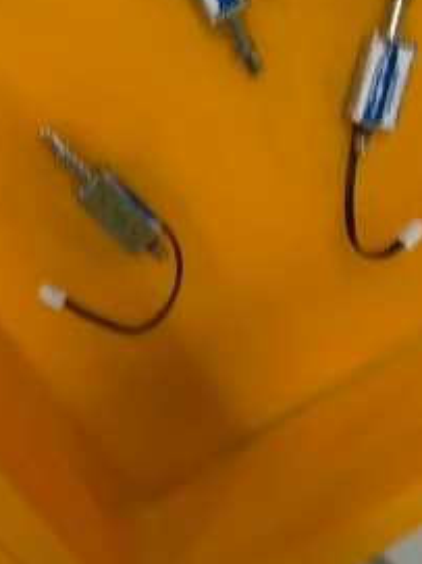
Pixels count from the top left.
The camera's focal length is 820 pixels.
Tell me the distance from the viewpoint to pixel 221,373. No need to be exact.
32 cm
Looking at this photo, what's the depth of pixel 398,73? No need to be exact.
27 cm
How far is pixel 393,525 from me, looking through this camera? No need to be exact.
27 cm
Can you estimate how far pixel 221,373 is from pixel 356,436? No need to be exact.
6 cm
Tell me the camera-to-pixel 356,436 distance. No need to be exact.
30 cm
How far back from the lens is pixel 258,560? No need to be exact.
28 cm
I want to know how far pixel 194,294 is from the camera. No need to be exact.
31 cm
